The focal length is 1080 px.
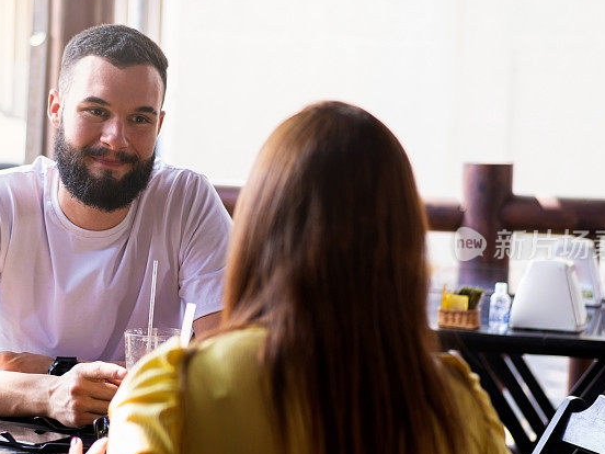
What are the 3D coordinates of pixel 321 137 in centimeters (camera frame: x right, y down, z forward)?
(2, -9, 105)

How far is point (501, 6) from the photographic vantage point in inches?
378

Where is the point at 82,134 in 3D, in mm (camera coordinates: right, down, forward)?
(-410, -173, 2010)

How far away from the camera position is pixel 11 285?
1972 mm

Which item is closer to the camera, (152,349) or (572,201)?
(152,349)

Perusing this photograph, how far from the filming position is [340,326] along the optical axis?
3.38 feet

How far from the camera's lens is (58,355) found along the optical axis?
197 cm

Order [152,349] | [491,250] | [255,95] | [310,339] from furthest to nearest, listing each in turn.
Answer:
[255,95] → [491,250] → [152,349] → [310,339]

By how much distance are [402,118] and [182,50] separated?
1.99m

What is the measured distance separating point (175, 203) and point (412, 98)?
24.6ft

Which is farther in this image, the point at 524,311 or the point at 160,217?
the point at 524,311

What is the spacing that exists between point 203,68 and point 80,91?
7.32m

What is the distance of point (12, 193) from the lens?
2.01 m

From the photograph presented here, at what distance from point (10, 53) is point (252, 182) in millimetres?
5360

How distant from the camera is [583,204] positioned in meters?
3.72

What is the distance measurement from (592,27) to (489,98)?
105cm

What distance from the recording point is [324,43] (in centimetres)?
937

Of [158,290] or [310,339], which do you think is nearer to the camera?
[310,339]

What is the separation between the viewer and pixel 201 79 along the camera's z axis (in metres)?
9.24

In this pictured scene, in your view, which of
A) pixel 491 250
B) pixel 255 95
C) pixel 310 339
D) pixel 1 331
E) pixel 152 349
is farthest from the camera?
pixel 255 95

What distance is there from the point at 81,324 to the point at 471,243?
6.65 feet

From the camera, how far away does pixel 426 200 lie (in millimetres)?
3770

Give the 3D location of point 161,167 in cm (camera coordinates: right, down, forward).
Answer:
(-29, -12, 219)
